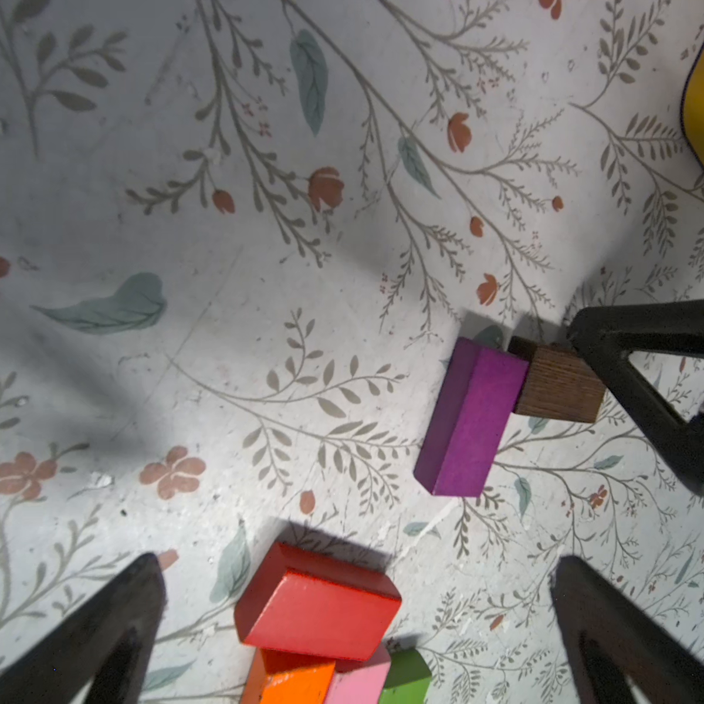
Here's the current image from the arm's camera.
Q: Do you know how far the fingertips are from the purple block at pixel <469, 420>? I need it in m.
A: 0.076 metres.
